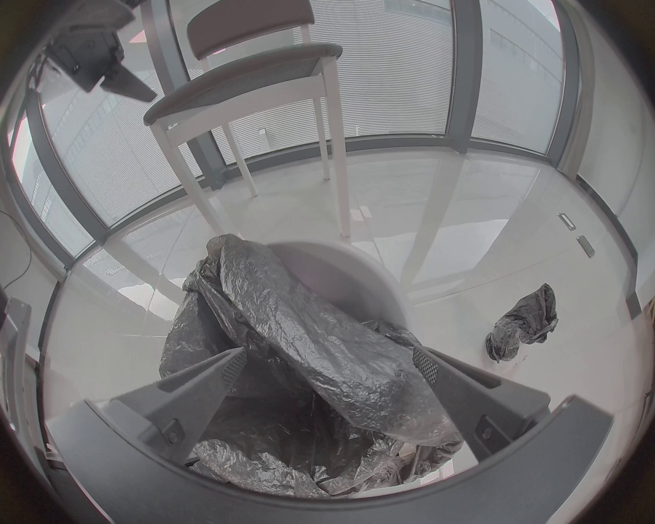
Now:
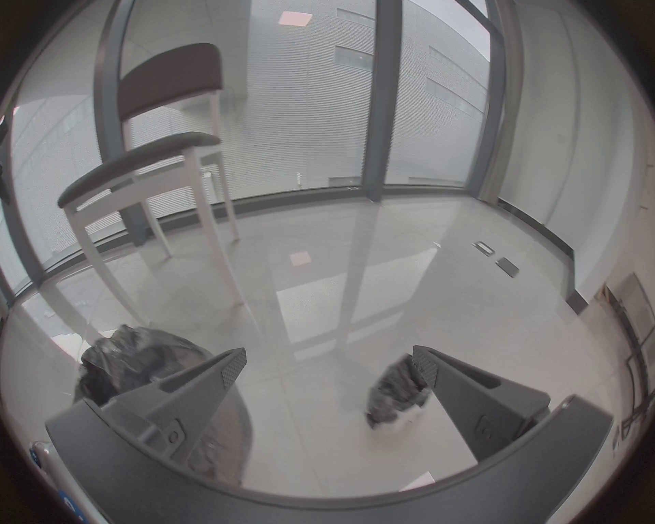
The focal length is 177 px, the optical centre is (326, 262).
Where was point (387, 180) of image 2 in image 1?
[473, 133]
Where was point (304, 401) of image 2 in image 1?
[422, 335]
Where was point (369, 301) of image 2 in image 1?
[474, 247]
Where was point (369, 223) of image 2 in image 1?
[460, 173]
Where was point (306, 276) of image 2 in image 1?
[410, 216]
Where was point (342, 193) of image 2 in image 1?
[426, 142]
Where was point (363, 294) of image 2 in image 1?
[467, 240]
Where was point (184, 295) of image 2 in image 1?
[279, 229]
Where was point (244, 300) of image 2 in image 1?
[349, 234]
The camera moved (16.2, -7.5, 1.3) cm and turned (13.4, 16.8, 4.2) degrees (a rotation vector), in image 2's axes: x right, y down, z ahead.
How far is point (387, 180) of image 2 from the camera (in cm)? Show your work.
In image 1: (473, 133)
Lens distortion: too large to triangulate
Depth by eye ~ 125.6 cm
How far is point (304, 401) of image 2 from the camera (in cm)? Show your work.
In image 1: (422, 335)
Lens distortion: too large to triangulate
Depth by eye ~ 30.9 cm
